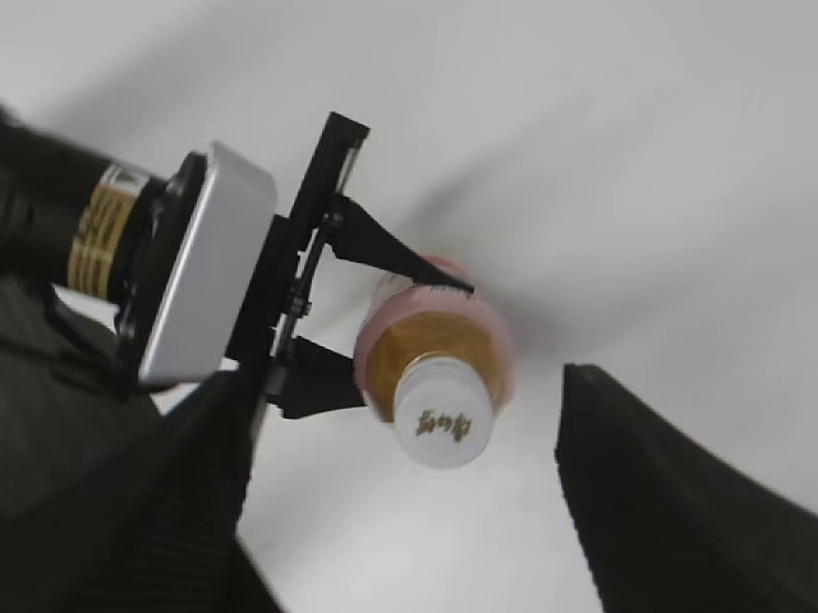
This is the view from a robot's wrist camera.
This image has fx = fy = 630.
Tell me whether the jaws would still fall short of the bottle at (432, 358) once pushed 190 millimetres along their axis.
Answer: no
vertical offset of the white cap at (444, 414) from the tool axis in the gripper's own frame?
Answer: 0.044 metres down
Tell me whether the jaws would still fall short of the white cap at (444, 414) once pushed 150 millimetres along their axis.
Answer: no
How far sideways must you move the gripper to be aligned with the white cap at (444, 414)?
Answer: 0.013 metres to the right
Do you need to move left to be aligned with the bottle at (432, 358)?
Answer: no
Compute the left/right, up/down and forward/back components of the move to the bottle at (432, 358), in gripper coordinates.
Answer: 0.011 metres to the right, 0.041 metres down, 0.087 metres forward
